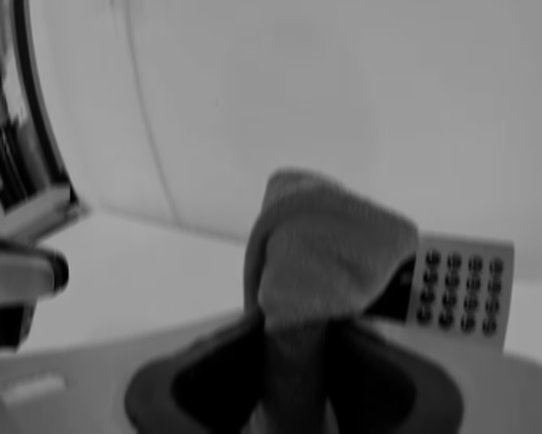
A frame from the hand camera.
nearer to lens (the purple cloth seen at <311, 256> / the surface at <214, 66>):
The purple cloth seen at <311, 256>
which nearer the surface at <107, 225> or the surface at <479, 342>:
The surface at <479, 342>
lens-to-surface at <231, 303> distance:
27 centimeters
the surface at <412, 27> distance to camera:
21 centimeters
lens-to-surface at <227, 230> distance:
47 centimeters
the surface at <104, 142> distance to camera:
49 centimeters
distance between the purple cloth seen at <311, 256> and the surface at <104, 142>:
59 centimeters
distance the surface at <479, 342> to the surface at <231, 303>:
23 centimeters
